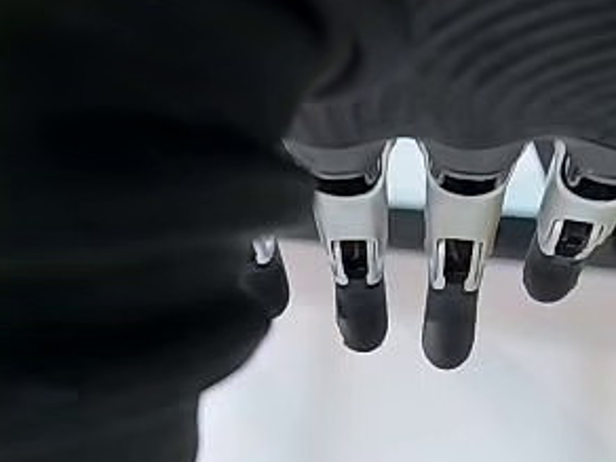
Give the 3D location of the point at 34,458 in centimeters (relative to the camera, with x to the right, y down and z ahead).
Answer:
(-2.1, 1.8, 5.0)

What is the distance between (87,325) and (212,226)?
12 millimetres

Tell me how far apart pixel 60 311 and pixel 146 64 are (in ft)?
0.062

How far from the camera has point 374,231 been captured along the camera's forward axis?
138 mm

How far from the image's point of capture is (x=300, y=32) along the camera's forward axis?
0.051 m

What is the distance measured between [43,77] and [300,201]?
0.022 meters

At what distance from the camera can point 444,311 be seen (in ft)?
0.531

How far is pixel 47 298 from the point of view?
0.050 m

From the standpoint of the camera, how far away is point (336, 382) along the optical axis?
0.430 m

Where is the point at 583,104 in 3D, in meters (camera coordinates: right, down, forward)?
(0.032, -0.015, 0.075)

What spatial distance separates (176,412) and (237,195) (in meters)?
0.020

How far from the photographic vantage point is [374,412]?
40.7cm

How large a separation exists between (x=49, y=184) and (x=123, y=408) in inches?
0.72

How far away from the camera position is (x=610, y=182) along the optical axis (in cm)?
11.0

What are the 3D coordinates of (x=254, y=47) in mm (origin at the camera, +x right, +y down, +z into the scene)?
(-3, -13, 49)

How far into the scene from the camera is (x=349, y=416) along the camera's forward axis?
41.6cm

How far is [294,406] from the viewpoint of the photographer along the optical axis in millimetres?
442
